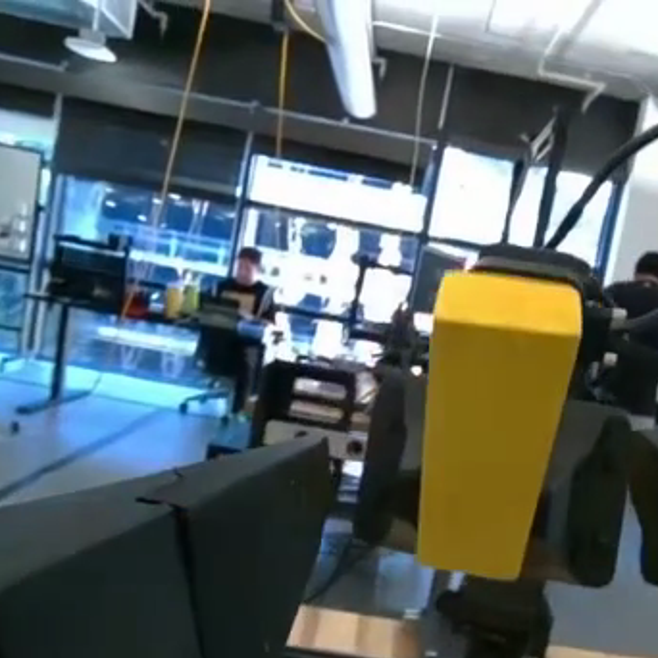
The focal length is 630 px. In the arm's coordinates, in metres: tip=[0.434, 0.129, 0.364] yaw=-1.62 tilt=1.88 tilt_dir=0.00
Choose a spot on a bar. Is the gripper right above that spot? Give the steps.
Bar: at (495, 414)
Spot straight below the gripper: (477, 461)
Offset right in the image ≈ 0.003 m
Offset up in the image ≈ 0.005 m
Image right, in the arm's axes = (cos(yaw), sin(yaw)) = (cos(-1.62), sin(-1.62)) = (-0.049, -0.999)
Image up, in the arm's axes = (-sin(yaw), cos(yaw)) = (0.999, -0.049)
Move = offset right × image right + offset up × image up = 0.003 × (-0.049, -0.999) + 0.005 × (0.999, -0.049) = (0.005, -0.003) m
Goal = tip + move = (0.434, 0.129) + (0.005, -0.003) = (0.439, 0.126) m
Length of the move = √(0.005² + (-0.003)²) = 0.006 m
Lined up (within 0.02 m)? 0.006 < 0.02, so yes
